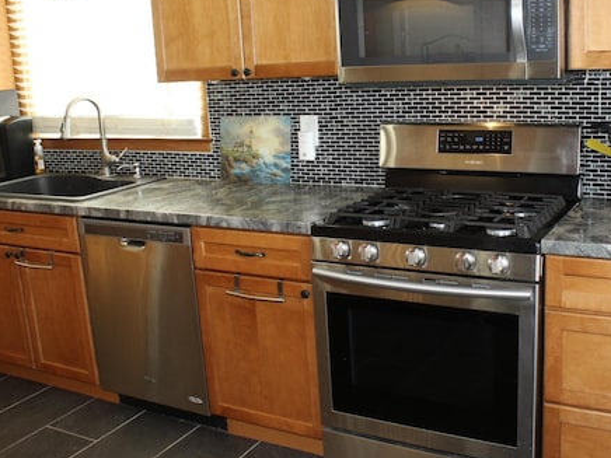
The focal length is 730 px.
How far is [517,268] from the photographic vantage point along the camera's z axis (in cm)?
202

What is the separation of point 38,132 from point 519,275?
298 centimetres

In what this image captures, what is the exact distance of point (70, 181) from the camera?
379cm

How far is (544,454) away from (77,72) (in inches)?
116

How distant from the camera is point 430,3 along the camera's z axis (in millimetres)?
2346

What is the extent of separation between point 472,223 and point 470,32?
63cm

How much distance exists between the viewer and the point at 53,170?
13.3 feet

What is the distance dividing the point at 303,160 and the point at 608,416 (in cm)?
163

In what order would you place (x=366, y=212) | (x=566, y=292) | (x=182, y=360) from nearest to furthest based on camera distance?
(x=566, y=292)
(x=366, y=212)
(x=182, y=360)

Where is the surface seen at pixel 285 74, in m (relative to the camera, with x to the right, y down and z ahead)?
(-0.08, -0.59, 2.78)

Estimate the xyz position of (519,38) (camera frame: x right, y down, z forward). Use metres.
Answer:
(0.66, -0.59, 2.20)

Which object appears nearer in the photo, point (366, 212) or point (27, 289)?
point (366, 212)

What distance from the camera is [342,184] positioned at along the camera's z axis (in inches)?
121

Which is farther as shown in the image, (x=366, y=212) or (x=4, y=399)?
(x=4, y=399)

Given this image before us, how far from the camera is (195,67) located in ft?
9.79

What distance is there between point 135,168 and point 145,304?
0.98 m

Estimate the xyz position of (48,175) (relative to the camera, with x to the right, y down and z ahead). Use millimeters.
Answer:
(-1304, -273, 3808)

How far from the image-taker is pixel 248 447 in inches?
109

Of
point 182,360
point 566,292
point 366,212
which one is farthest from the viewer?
point 182,360

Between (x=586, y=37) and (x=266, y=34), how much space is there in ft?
3.88

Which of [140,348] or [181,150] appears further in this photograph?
[181,150]

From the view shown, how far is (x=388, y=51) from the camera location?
2.46 meters

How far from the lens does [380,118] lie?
292 cm
